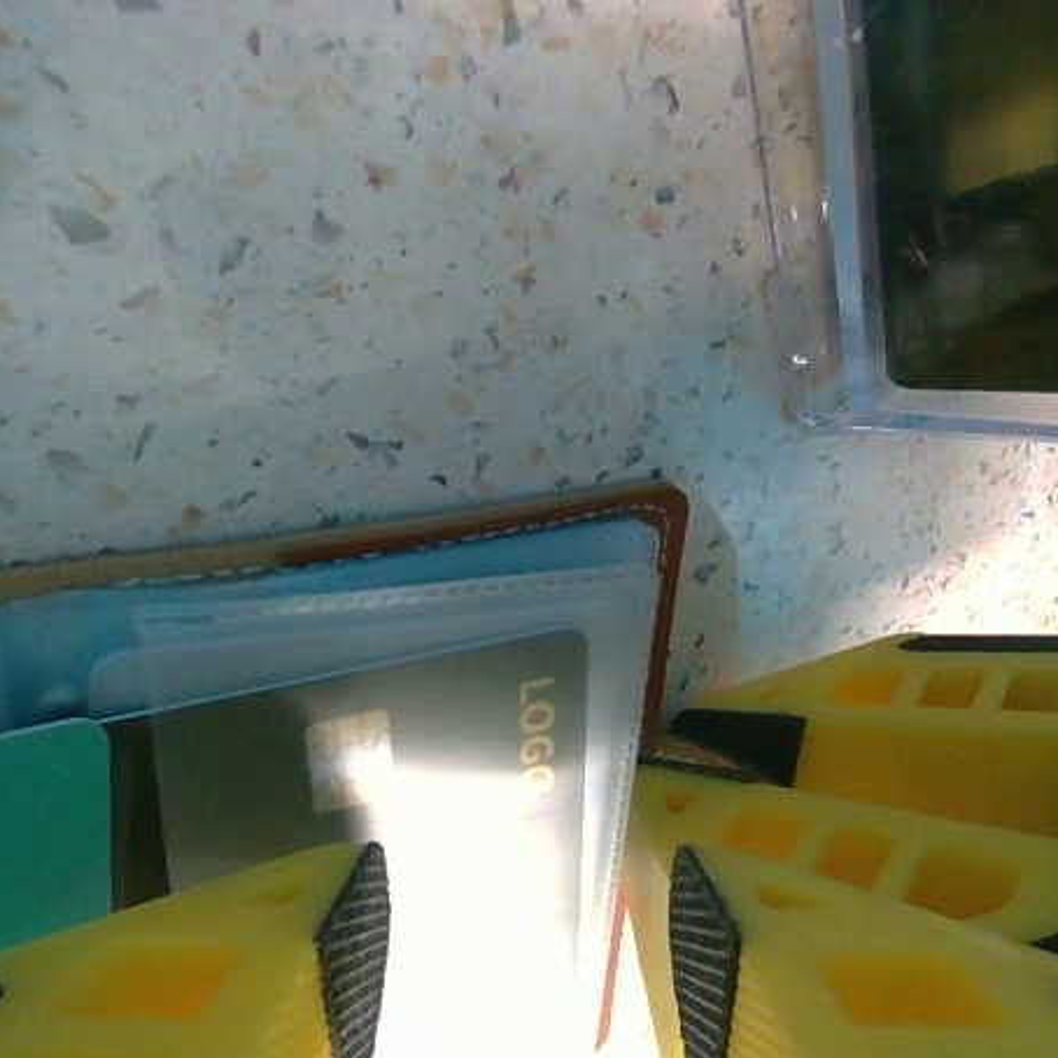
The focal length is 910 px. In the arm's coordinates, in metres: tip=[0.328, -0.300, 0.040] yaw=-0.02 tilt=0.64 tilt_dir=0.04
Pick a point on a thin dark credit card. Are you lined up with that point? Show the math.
Thin dark credit card: pixel (467, 735)
Going straight down, the gripper lands at: (466, 826)
Gap right in the picture ≈ 0.000 m
Gap up in the picture ≈ 0.012 m
Picture right, in the arm's axes = (cos(yaw), sin(yaw)) = (cos(-0.02), sin(-0.02)) = (1.000, -0.020)
Picture up, in the arm's axes = (-sin(yaw), cos(yaw)) = (0.020, 1.000)
Move = gap right * picture right + gap up * picture up = 0.000 * (1.000, -0.020) + 0.012 * (0.020, 1.000) = (0.000, 0.012) m
Target = tip + move = (0.328, -0.300) + (0.000, 0.012) = (0.328, -0.288) m
Length of the move = sqrt(0.000^2 + 0.012^2) = 0.012 m
Lined up (within 0.02 m)? 0.012 < 0.02, so yes
